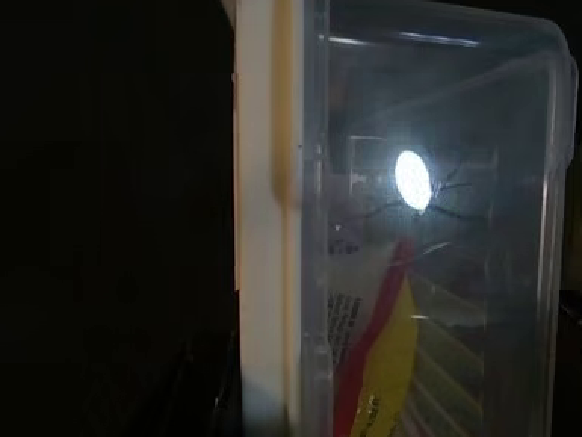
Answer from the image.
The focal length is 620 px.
Query: Give the depth of the surface at (244, 238) relative to the camera.
Result: 81 millimetres
Query: the depth at the surface at (247, 26)?
Result: 83 millimetres
Query: Does the surface at (501, 37) sit beyond the 70 millimetres mark from the camera? Return a boolean.
Result: true
